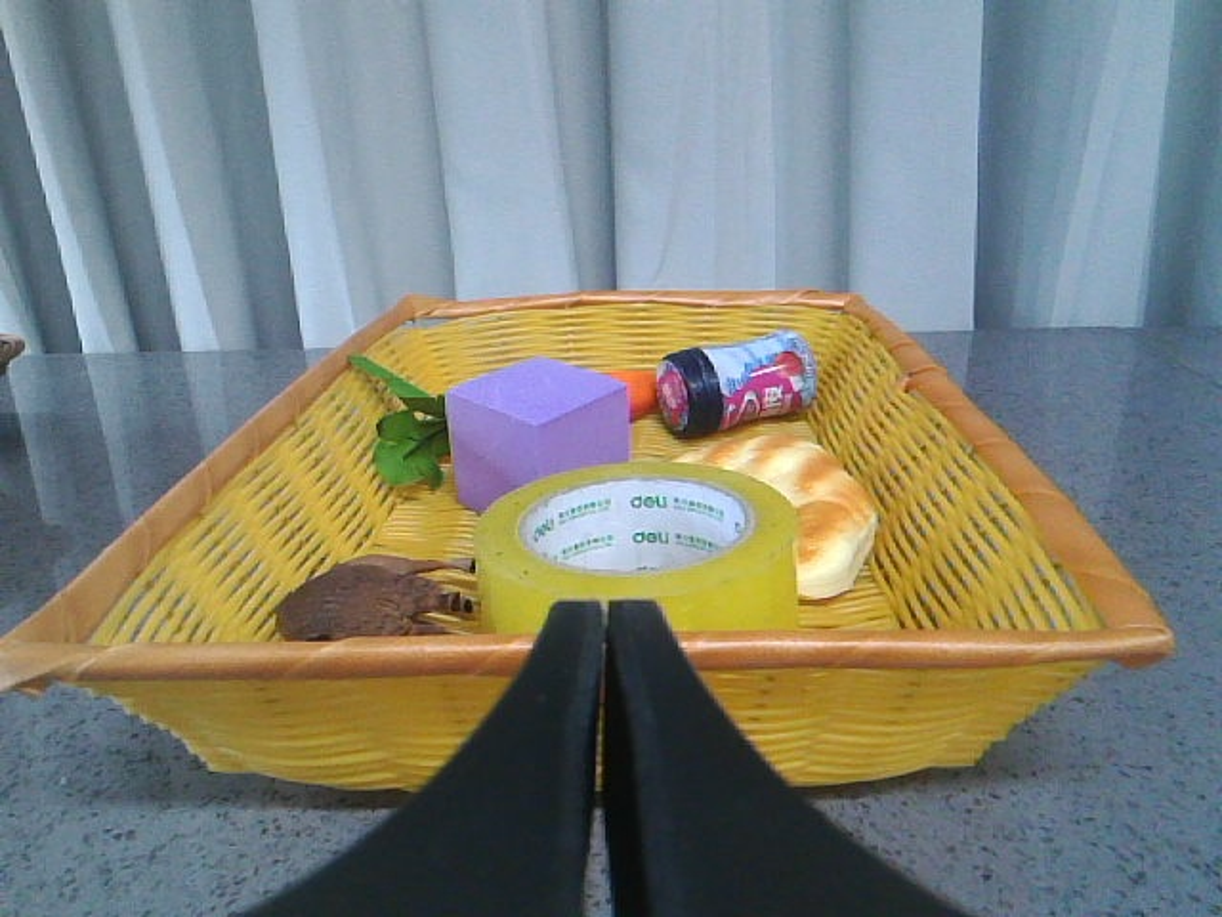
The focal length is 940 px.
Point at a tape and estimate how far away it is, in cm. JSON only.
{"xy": [694, 539], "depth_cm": 35.4}
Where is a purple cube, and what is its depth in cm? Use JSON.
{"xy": [537, 419], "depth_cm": 39.5}
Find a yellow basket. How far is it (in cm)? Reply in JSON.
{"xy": [990, 597], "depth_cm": 29.1}
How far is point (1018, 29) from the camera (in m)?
0.646
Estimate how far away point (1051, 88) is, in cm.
64.6
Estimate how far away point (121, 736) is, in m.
0.308
